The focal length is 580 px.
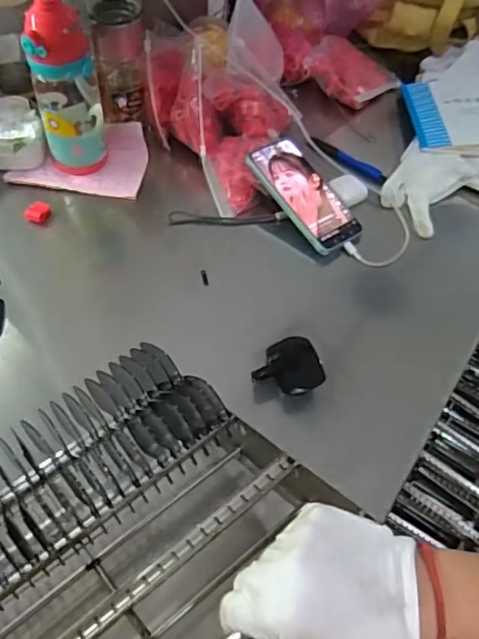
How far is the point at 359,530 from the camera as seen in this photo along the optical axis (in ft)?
1.092

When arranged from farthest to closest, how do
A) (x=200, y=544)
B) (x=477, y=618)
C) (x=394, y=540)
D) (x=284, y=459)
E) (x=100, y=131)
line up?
(x=100, y=131)
(x=284, y=459)
(x=200, y=544)
(x=394, y=540)
(x=477, y=618)

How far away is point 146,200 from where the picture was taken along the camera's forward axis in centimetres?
84.0

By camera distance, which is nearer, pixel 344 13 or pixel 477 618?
pixel 477 618

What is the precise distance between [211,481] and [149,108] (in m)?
0.491

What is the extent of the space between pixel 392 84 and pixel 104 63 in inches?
16.85

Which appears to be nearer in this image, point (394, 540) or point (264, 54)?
point (394, 540)

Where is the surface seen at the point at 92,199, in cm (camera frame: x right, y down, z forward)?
(-20.1, -16.1, 78.8)

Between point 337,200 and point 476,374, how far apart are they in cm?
59.1

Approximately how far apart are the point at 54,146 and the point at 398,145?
1.557 feet

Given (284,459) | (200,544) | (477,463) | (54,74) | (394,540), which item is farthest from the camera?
(477,463)

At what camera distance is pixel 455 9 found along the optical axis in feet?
2.891

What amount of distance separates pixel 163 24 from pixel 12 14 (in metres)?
0.187

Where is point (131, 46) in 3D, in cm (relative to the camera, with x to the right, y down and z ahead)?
(-13.3, -33.2, 72.3)

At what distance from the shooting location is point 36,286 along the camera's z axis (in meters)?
0.758

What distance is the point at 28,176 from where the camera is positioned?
759mm

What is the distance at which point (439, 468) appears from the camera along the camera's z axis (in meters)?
1.113

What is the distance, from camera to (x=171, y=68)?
0.762 m

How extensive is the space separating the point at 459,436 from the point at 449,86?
0.635m

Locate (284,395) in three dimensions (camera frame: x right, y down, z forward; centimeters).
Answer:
(4.6, 8.1, 60.1)

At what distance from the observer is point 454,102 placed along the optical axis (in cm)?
85.8

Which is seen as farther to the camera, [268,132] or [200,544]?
[268,132]

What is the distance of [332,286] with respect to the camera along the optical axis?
1.269 m
